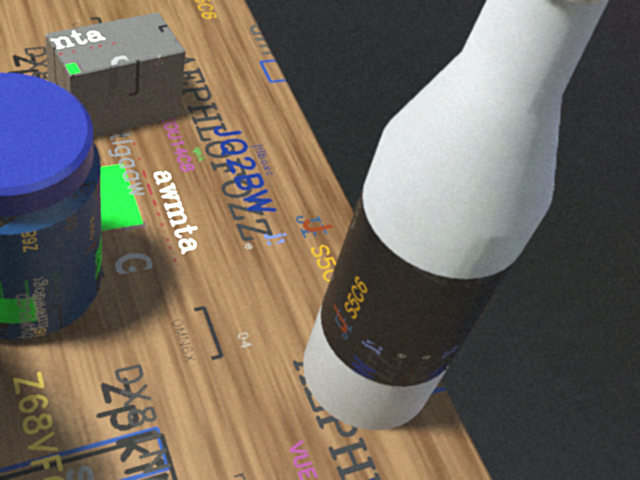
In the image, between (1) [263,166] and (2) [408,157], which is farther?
(1) [263,166]

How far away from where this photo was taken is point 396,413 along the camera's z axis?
355 mm

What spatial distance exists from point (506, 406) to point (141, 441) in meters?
0.847

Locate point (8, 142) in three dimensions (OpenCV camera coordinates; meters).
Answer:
(-0.111, -0.035, 0.297)

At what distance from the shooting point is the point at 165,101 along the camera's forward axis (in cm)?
44.4

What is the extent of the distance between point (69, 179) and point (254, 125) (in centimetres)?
18.2

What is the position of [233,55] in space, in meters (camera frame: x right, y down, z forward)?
(-0.052, -0.110, 0.500)

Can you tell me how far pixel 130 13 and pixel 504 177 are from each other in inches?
12.97

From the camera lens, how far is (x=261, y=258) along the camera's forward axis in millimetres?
410

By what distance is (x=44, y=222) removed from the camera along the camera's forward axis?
0.302 meters

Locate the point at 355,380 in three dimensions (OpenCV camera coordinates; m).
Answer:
(0.014, 0.057, 0.338)

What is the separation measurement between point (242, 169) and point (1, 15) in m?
0.173

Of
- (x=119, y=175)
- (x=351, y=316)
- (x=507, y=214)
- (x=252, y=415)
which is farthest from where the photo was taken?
(x=119, y=175)

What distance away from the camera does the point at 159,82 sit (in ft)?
1.414

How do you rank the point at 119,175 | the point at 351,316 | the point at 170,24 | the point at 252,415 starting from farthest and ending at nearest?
the point at 170,24
the point at 119,175
the point at 252,415
the point at 351,316

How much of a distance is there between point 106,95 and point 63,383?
14.9 centimetres

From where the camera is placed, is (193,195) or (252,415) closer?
(252,415)

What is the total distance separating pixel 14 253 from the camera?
1.005ft

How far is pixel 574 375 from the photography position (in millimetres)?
1165

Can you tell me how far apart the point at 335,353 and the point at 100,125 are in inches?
7.30

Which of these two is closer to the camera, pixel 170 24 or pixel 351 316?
pixel 351 316

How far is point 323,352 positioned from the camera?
0.347 metres

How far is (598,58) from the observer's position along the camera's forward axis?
5.423ft
